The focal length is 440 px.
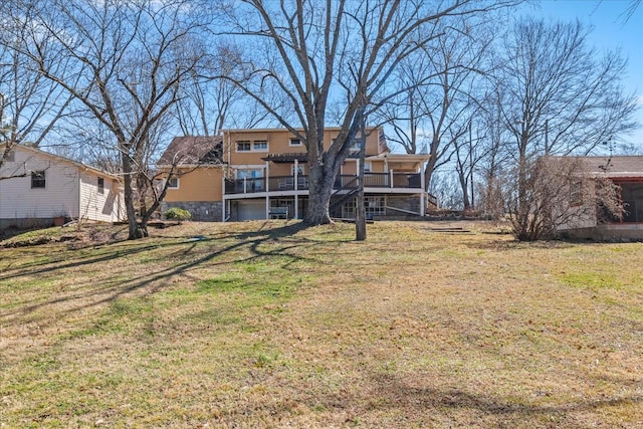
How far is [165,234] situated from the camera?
49.6ft

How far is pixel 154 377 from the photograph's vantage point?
4.10 metres

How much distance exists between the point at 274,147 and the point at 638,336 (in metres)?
24.6

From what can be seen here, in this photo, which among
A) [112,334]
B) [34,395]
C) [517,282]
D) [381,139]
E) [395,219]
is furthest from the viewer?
[381,139]

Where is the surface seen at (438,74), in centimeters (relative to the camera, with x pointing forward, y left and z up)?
(1370, -364, 434)

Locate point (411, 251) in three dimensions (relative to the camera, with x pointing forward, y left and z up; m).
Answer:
(11.05, -2.26, -0.93)

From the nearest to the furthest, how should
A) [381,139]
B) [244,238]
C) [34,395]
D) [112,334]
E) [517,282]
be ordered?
[34,395] → [112,334] → [517,282] → [244,238] → [381,139]

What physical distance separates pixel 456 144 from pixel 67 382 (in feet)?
120

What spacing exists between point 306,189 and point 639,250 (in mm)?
16196

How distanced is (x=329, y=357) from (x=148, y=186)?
47.8 ft

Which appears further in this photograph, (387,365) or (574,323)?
(574,323)

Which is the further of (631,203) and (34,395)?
(631,203)

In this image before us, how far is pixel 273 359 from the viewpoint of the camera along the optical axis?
443 cm

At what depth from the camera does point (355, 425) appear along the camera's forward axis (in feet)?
10.3

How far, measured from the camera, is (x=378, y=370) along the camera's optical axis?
13.4ft

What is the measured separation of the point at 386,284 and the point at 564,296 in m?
2.62

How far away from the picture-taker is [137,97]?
13023mm

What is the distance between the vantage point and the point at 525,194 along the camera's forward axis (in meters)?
12.9

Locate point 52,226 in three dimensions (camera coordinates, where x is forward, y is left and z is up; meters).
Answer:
(19.84, 12.12, -0.54)

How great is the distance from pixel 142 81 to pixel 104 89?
1.25m

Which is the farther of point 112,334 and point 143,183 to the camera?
point 143,183

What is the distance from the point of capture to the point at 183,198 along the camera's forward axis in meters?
27.2

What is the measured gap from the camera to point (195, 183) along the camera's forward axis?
27.3 m
